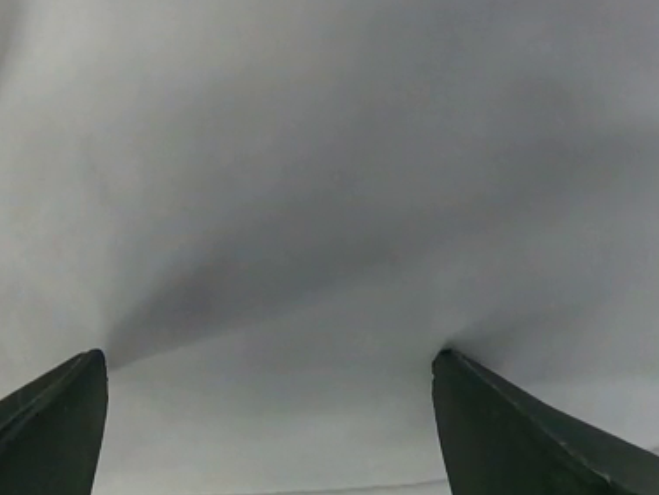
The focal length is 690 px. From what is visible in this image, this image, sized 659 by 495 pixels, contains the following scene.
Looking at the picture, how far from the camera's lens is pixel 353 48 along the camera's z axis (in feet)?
0.394

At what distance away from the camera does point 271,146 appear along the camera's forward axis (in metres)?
0.129

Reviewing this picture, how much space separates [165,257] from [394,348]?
5.3 centimetres

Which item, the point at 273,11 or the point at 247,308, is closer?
the point at 273,11

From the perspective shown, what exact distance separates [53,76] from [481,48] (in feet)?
0.250

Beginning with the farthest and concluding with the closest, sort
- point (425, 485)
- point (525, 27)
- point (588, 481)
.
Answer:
point (425, 485)
point (525, 27)
point (588, 481)

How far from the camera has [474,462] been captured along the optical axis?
123 millimetres

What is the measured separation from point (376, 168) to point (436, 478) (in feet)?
0.271

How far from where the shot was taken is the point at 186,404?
6.34 inches

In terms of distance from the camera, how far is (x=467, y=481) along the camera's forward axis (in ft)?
0.415

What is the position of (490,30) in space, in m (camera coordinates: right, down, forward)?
(0.026, -0.036, 0.118)

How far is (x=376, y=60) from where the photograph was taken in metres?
0.121

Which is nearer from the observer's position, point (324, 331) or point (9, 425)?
point (9, 425)

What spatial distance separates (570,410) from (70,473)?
4.22 inches

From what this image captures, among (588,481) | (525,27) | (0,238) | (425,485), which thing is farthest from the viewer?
(425,485)

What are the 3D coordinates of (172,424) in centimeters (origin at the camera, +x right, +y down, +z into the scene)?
(-3.9, 4.3, 16.4)

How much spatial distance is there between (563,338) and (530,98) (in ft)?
0.172

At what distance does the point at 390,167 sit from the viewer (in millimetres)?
130

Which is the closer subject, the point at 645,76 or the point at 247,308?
the point at 645,76

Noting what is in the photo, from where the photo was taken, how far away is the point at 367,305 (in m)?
0.145

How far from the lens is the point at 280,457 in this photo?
0.550 ft

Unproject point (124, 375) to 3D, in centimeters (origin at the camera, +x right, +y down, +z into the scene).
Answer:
(-4.8, 3.0, 15.8)

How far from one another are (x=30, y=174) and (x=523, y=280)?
0.101 metres
